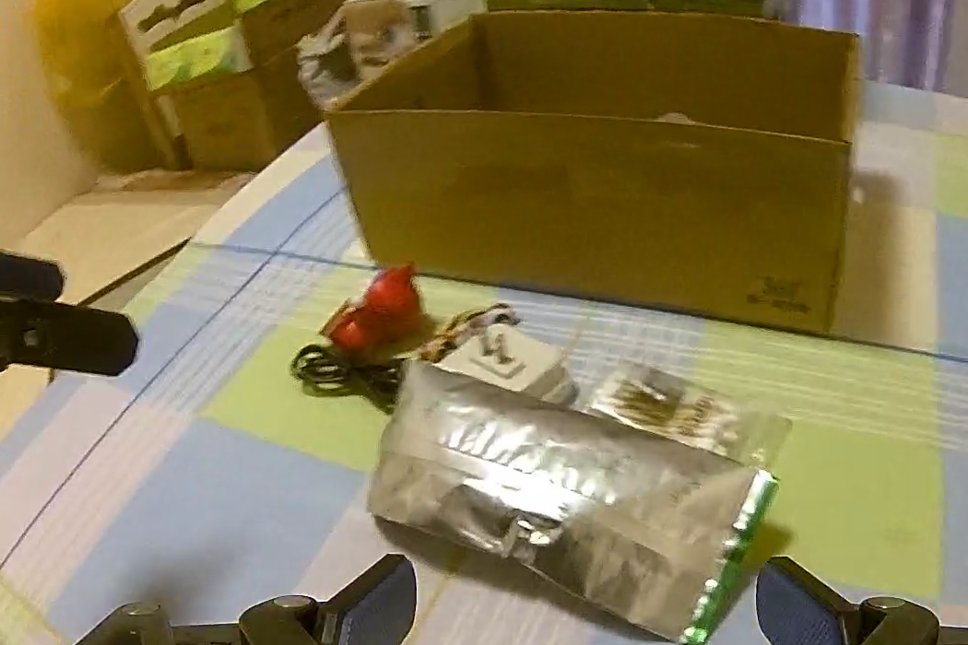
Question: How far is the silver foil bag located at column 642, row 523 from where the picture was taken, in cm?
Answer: 28.3 centimetres

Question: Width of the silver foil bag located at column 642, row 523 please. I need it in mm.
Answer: 74 millimetres

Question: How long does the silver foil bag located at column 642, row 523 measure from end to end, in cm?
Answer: 17.8 centimetres

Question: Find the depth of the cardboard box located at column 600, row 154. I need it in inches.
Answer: 14.4 inches

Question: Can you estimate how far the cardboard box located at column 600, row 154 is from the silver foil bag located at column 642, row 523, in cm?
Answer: 20.6 centimetres

